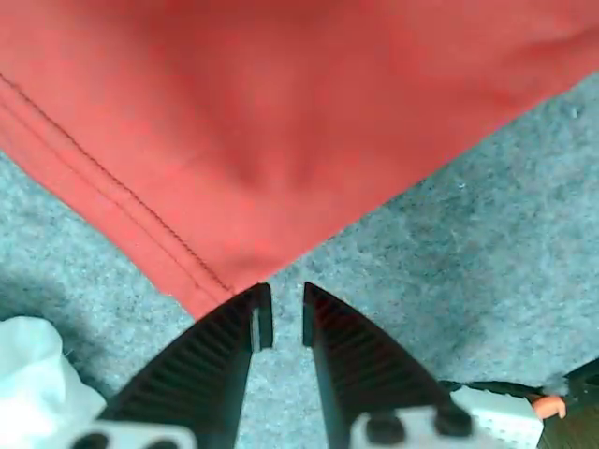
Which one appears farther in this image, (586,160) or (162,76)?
(586,160)

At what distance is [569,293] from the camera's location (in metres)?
0.21

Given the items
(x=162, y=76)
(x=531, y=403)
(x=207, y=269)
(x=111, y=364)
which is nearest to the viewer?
(x=162, y=76)

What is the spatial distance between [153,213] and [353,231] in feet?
0.26

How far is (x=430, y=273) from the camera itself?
0.632ft

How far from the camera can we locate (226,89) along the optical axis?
139 millimetres

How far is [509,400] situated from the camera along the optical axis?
0.798ft

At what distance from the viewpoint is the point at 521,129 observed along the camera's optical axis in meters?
0.16

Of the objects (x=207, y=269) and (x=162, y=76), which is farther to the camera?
(x=207, y=269)

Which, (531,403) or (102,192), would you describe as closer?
(102,192)

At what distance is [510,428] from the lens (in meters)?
0.24

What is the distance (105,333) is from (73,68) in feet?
0.38

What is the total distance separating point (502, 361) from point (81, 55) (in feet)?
0.79

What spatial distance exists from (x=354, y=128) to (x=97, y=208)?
0.322ft

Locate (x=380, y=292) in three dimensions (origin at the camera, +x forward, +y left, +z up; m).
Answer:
(0.195, -0.038, -0.031)

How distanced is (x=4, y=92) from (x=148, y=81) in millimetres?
45

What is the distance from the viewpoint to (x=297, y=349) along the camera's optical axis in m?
0.21

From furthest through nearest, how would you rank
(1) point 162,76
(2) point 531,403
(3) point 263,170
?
(2) point 531,403, (3) point 263,170, (1) point 162,76

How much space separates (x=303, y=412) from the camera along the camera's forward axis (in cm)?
23.3

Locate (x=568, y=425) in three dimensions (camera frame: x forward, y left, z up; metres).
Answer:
(0.269, -0.172, -0.127)

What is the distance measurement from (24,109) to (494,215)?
0.588 feet

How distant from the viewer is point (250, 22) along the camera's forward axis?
0.13 metres

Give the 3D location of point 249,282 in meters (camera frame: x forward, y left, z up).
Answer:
(0.182, 0.021, -0.024)
